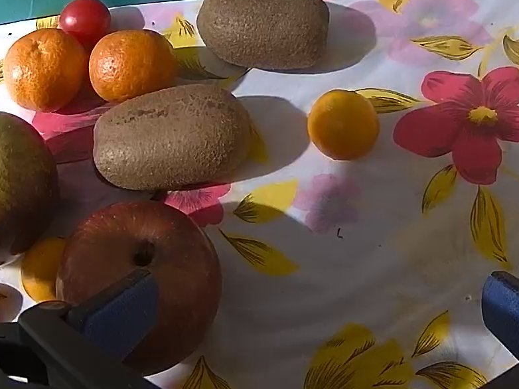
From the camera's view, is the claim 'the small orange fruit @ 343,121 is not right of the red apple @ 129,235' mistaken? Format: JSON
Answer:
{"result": "yes"}
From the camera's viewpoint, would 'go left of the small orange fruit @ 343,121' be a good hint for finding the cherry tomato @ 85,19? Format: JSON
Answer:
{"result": "yes"}
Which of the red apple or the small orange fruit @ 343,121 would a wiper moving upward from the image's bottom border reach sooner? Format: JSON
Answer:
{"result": "the red apple"}
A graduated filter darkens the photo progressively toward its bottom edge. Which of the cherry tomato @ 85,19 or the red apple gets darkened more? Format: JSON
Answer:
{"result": "the red apple"}
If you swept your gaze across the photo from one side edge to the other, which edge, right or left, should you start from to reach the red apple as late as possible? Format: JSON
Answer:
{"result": "right"}
